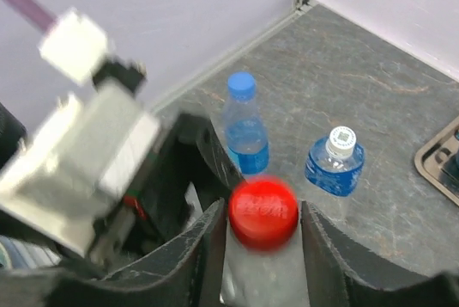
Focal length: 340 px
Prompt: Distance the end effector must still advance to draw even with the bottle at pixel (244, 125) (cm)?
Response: 24.4

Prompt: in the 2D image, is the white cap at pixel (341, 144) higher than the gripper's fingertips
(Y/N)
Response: Y

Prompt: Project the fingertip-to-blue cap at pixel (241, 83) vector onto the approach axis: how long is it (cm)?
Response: 24.7

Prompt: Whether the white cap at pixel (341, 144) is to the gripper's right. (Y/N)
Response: Y

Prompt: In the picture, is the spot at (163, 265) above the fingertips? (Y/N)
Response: N

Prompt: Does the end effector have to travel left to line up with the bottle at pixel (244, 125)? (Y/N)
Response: Y

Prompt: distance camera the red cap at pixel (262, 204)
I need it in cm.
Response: 13.7

